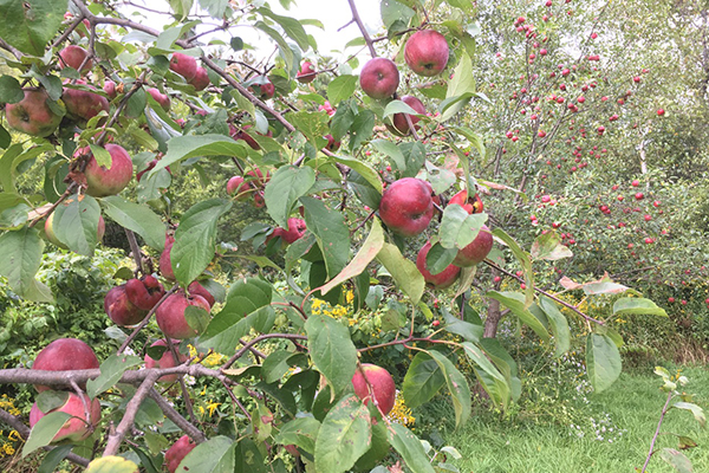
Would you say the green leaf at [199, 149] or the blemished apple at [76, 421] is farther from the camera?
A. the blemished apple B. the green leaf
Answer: A. the blemished apple
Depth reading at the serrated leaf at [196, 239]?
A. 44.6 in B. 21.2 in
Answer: B. 21.2 in
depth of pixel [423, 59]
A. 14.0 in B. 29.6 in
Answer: B. 29.6 in
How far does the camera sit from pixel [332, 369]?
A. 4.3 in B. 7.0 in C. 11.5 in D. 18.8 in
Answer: D. 18.8 in
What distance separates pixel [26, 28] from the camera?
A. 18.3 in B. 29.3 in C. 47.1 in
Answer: A. 18.3 in
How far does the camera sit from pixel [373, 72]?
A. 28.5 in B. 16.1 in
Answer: A. 28.5 in
